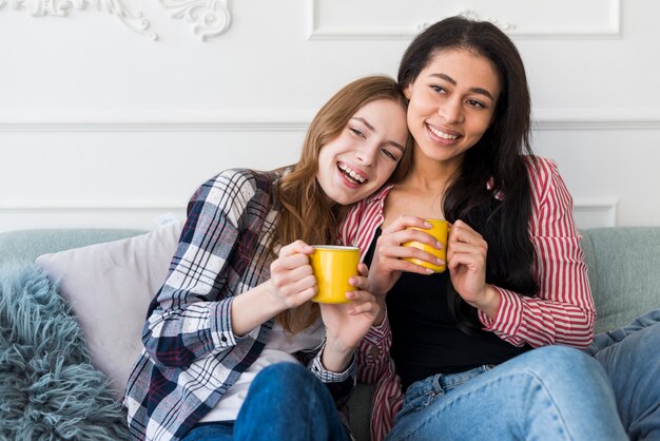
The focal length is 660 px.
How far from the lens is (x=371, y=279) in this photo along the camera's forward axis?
131 centimetres

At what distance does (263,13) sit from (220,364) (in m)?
1.07

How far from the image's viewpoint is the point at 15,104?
1.86m

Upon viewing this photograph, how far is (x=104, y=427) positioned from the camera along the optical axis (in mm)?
1281

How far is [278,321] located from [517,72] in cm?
72

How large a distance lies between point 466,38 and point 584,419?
32.2 inches

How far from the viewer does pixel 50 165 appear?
1.88 metres

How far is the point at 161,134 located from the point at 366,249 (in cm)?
79

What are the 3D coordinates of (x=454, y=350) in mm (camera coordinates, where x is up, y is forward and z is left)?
(-269, 1360, -258)

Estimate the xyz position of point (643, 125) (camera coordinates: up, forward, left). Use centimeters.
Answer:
(28, 195, -93)

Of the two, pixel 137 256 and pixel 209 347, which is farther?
pixel 137 256

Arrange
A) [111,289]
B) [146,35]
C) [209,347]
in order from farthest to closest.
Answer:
1. [146,35]
2. [111,289]
3. [209,347]

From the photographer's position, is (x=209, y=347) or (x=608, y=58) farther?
(x=608, y=58)

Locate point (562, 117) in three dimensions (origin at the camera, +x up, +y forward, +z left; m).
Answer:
(0.30, 1.92, -0.68)

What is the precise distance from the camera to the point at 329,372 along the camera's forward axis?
1.28 meters

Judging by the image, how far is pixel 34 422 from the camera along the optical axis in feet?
3.99

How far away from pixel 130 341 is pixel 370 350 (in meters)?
0.53

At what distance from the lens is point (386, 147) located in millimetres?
1370

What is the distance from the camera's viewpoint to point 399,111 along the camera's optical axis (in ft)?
4.53

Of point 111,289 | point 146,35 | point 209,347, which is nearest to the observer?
point 209,347

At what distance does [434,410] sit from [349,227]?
1.52 feet

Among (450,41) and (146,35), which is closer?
(450,41)

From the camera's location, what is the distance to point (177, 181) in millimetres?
1908
